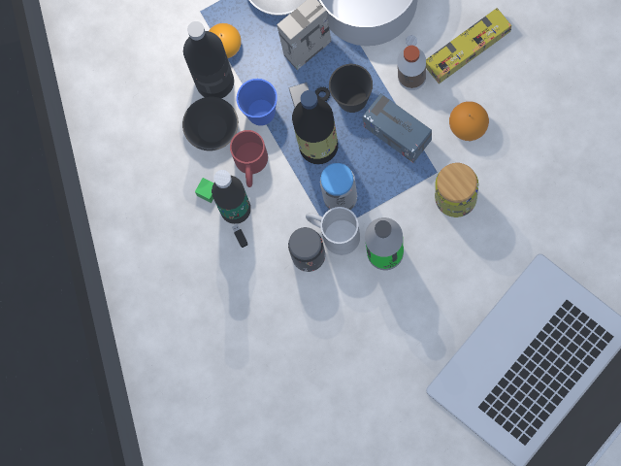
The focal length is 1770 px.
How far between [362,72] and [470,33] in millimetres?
227

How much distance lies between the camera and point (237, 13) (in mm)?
3491

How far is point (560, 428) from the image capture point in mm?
3234

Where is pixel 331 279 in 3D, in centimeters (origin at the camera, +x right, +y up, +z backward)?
(4.0, -8.7, -335.9)

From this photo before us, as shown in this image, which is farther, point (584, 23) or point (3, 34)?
point (3, 34)

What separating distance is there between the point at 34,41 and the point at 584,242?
1098 millimetres

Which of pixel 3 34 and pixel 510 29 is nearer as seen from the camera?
pixel 510 29

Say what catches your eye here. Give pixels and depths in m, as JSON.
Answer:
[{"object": "cube", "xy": [205, 189], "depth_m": 3.381}, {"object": "jar", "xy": [339, 186], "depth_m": 3.249}]

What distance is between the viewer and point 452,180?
3.267 meters

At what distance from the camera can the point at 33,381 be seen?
13.936ft

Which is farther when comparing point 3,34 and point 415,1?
point 3,34

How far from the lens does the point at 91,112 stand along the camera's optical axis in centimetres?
346.5

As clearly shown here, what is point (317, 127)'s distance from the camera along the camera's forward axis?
321.0cm

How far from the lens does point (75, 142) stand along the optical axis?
11.327 ft

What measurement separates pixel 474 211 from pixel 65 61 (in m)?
0.857

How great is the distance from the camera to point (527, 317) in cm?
330.7

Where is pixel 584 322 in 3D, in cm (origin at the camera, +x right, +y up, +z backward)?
(51.0, -16.7, -329.7)

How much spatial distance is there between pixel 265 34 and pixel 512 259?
2.156 feet
